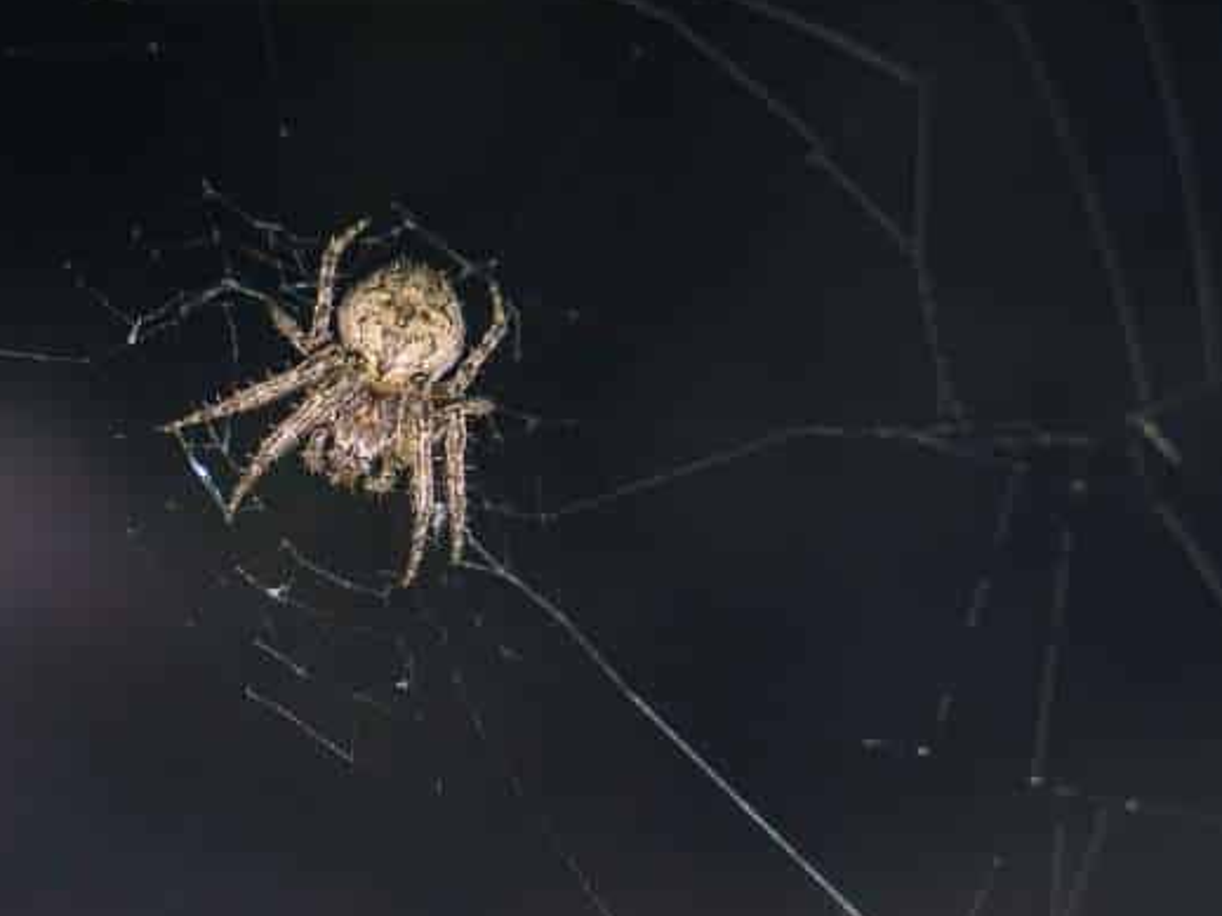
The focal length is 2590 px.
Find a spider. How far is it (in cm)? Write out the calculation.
Pixel: (375, 392)
Edges: (363, 222), (406, 585)
Apparent size = sqrt((406 - 363)^2 + (585 - 222)^2) = 366 px
Physical size ≈ 2.1 cm
Distance = focal length * physical size / apparent size = 2590 * 2.1 / 366 = 14.9 cm
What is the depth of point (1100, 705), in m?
0.14
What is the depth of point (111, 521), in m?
0.14
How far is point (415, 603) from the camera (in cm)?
14.7
